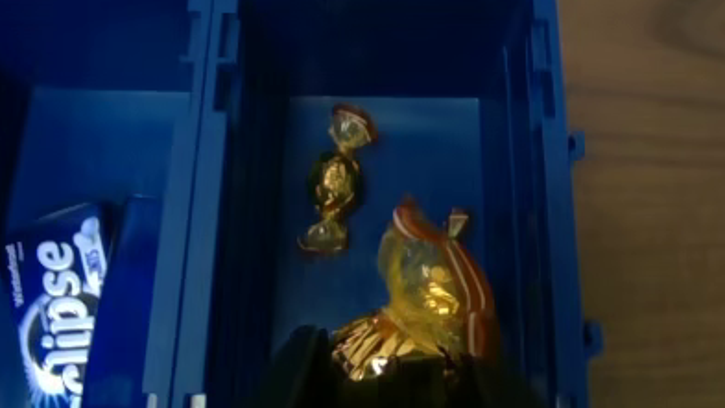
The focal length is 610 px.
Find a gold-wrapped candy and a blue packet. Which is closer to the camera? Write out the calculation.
Gold-wrapped candy: pixel (336, 176), depth ≈ 22.5 cm
Blue packet: pixel (58, 255), depth ≈ 20.0 cm
Compare the depths: 20.0 < 22.5
Closer to the camera: blue packet
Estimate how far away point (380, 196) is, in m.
0.234
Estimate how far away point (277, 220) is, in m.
0.222
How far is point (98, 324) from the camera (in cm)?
19.3
